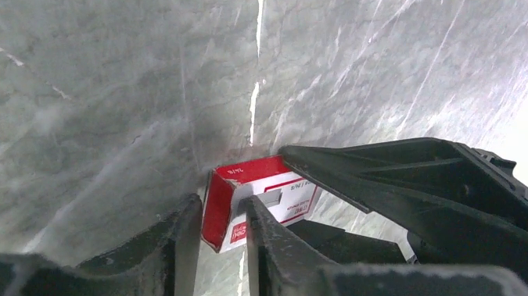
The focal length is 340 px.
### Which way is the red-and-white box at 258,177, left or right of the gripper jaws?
Right, I think.

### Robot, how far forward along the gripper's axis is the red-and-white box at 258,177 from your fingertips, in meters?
The red-and-white box at 258,177 is 0.009m ahead.

